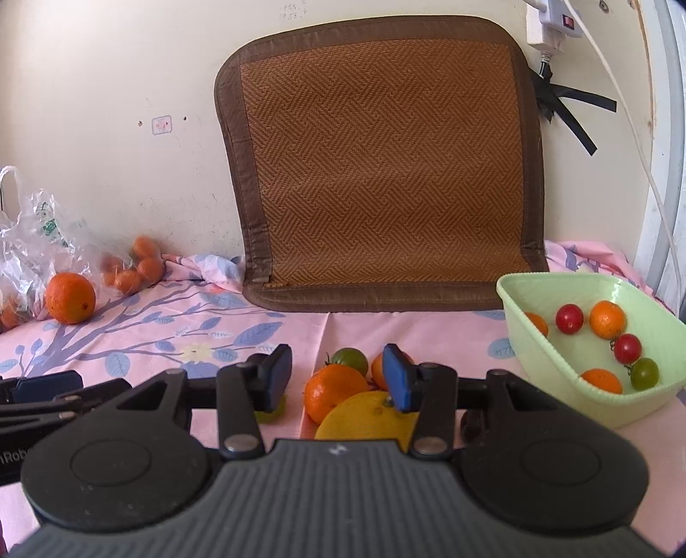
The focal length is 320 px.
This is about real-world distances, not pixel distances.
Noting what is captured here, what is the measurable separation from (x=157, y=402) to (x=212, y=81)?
1.286 feet

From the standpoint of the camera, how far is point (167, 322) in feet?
0.98

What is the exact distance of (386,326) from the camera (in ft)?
0.95

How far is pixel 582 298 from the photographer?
0.25 m

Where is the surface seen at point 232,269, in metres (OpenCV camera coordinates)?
(-0.131, -0.009, 0.387)

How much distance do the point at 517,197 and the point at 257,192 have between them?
317mm

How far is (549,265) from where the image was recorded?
0.34 metres

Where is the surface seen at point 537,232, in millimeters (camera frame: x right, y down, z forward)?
(257, -57, 350)

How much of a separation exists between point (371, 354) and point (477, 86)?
311 mm

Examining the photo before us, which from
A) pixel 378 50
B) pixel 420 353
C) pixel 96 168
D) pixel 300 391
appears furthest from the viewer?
pixel 96 168

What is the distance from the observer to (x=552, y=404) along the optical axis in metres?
0.06

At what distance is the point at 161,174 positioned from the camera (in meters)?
0.38

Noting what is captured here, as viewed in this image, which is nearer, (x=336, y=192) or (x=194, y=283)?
(x=336, y=192)

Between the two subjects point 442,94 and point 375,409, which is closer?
point 375,409

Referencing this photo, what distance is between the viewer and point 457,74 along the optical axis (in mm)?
288

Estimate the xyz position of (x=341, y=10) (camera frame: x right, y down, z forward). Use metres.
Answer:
(0.006, -0.313, 0.280)

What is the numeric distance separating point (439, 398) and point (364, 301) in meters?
0.25

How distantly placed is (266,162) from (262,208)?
58mm

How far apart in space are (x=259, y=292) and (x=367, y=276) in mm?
123

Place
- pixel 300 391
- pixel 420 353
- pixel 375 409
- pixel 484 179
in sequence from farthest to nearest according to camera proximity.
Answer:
1. pixel 484 179
2. pixel 420 353
3. pixel 300 391
4. pixel 375 409

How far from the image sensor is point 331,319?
306 mm

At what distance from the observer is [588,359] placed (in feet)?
0.68

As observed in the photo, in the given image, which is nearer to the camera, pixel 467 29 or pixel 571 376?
pixel 571 376
